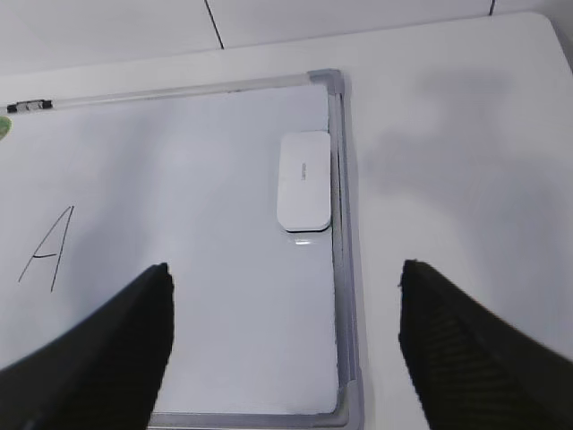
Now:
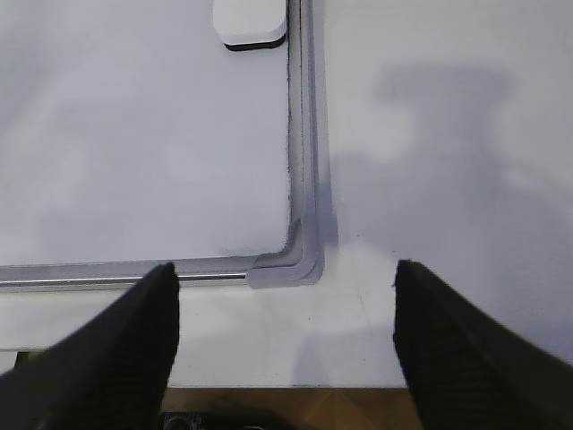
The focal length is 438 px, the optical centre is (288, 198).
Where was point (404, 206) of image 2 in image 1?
hidden
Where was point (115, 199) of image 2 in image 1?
[204, 357]
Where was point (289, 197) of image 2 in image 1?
[337, 365]
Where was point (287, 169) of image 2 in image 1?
[335, 341]
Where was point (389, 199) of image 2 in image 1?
hidden
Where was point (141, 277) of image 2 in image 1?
[227, 428]
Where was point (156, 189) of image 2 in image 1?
[234, 350]
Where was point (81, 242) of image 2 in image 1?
[180, 393]
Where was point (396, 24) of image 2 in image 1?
[414, 213]
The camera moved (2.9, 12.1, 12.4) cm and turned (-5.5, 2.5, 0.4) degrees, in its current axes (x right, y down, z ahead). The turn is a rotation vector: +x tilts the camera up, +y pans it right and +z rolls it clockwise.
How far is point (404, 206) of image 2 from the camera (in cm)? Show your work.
In image 1: hidden, so can't triangulate
Estimated depth: about 32.0 cm
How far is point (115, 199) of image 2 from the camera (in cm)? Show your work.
In image 1: (204, 357)
Lens distortion: small
Without the rotation = (204, 357) rotated by (5.5, -2.5, -0.4) degrees = (188, 313)
Shift in y = 313 - 199 = 114 px
Pixels from centre = 313 - 198 = 115 px
Depth = (focal length * move down - pixels from centre * move ahead) / shift = (438 * 12.1 - 115 * 12.4) / 114 = (5299.8 - 1426) / 114 = 3873.8 / 114 = 34.0 cm
